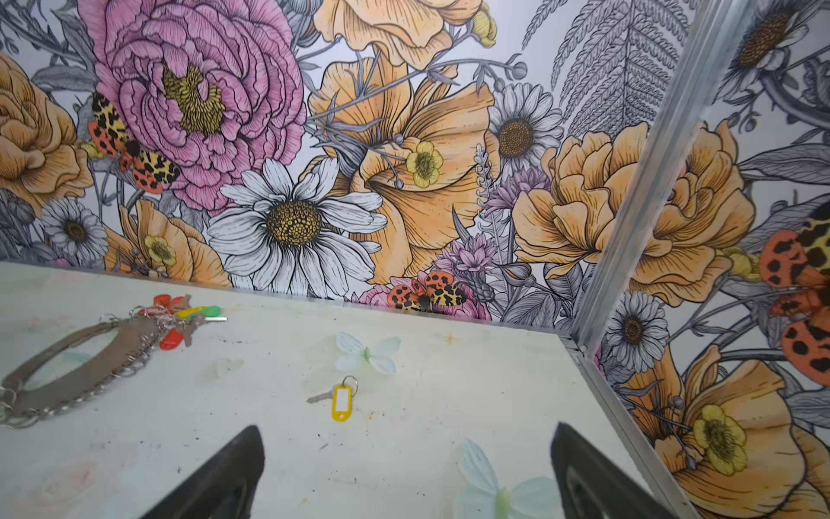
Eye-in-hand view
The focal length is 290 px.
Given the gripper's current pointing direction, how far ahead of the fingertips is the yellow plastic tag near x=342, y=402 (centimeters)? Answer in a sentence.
The gripper's remaining advance to be level with the yellow plastic tag near x=342, y=402 is 19.6 centimeters.

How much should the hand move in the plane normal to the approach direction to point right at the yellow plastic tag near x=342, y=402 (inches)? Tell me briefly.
You'd move 3.0 inches to the left and 8.2 inches down.

